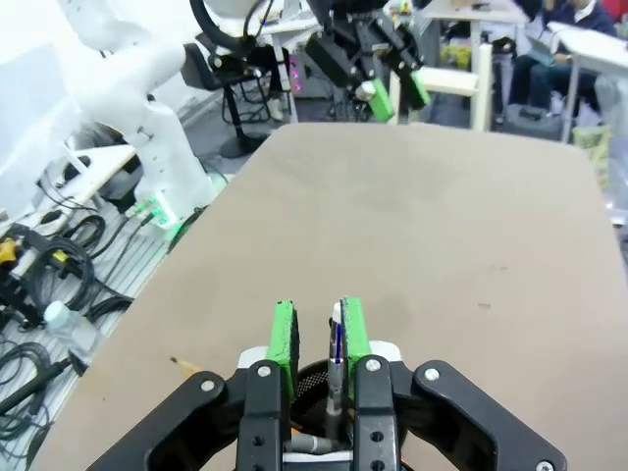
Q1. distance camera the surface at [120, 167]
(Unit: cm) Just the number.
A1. 88.4

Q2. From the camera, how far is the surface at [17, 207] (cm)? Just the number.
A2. 79.1

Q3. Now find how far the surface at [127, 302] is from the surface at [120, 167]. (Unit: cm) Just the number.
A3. 48.1

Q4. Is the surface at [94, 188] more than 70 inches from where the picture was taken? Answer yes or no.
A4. no

